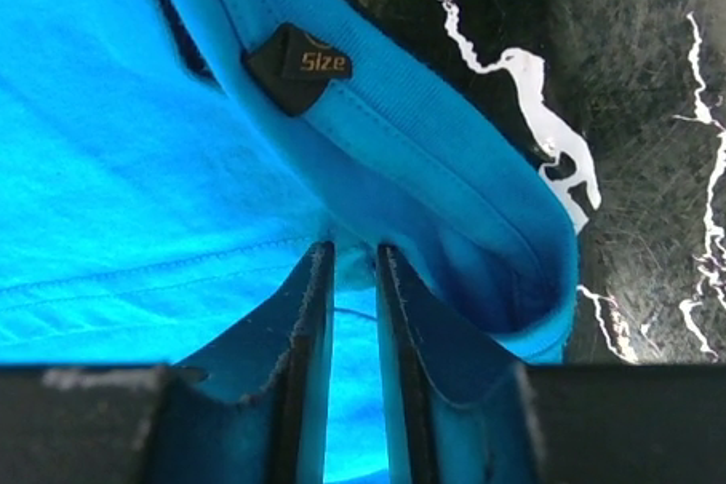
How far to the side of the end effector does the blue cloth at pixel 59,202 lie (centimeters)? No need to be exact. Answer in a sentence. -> Centering the tool tip on the blue cloth at pixel 59,202 calls for a sideways translation of 7 centimeters to the left.
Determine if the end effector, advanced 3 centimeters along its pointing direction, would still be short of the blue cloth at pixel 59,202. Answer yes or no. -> No
